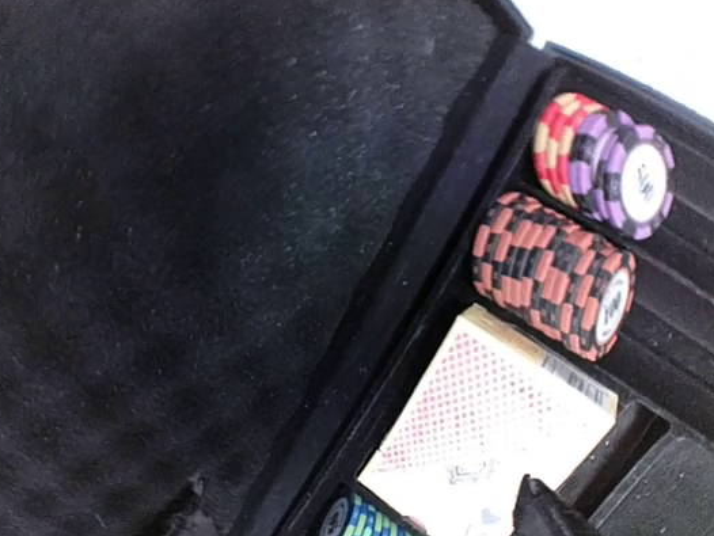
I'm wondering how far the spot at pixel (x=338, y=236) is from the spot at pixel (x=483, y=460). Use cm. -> Roughly 10.0 cm.
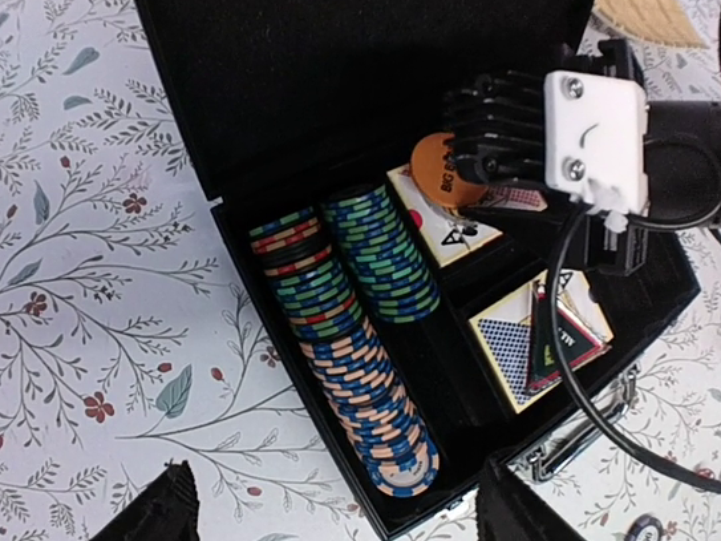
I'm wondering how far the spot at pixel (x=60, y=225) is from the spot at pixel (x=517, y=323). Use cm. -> Roughly 29.1 cm.
